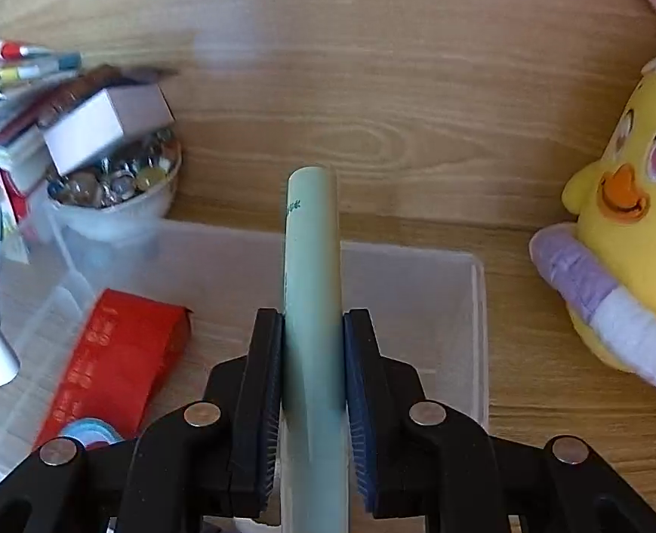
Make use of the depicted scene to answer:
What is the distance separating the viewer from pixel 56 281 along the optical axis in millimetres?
269

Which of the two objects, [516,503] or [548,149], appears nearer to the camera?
[516,503]

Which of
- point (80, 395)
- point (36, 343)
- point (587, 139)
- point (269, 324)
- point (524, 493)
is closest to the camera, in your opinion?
point (524, 493)

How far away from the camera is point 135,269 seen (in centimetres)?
26.2

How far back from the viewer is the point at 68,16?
298 mm

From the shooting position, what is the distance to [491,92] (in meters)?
0.279

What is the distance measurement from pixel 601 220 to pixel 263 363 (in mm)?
195

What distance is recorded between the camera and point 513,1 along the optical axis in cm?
23.5

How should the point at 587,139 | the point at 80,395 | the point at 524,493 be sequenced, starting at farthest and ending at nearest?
the point at 587,139
the point at 80,395
the point at 524,493

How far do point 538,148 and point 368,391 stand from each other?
0.886ft

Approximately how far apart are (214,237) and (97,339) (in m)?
0.092

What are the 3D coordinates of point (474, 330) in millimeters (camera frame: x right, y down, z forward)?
(59, 27, 182)

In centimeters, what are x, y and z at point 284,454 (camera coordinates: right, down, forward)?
(-1.0, 4.5, 10.4)

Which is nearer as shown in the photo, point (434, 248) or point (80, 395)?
point (80, 395)

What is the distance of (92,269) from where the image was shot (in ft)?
0.906

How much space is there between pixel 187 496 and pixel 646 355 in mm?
187

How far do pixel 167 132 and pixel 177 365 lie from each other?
0.621ft

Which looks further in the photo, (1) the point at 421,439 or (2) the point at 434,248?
(2) the point at 434,248

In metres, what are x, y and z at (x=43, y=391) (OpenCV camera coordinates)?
(-0.170, 0.081, 0.238)

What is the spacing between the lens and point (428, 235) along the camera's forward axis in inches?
13.59

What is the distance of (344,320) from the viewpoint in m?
0.119

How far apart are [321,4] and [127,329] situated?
0.758 feet

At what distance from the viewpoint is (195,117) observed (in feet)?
1.112
